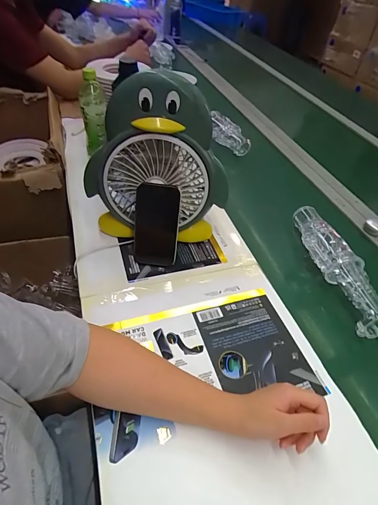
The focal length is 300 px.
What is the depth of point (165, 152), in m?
0.50
